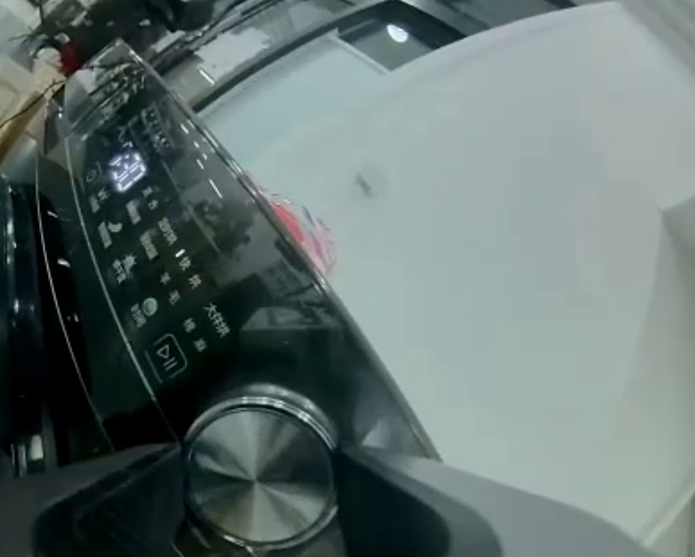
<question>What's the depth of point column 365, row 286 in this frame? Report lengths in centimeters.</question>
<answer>Estimated at 87.8 centimeters.</answer>
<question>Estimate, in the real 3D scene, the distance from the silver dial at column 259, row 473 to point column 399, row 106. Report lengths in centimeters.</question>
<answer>Close to 125.0 centimeters.</answer>
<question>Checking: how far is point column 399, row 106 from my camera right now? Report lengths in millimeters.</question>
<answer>Close to 1045 millimeters.</answer>
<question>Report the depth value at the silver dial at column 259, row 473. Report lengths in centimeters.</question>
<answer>Roughly 7.6 centimeters from the viewpoint.</answer>
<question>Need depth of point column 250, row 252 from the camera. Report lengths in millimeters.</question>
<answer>Somewhere near 108 millimeters.</answer>
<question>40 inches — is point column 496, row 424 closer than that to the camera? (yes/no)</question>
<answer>Yes.</answer>
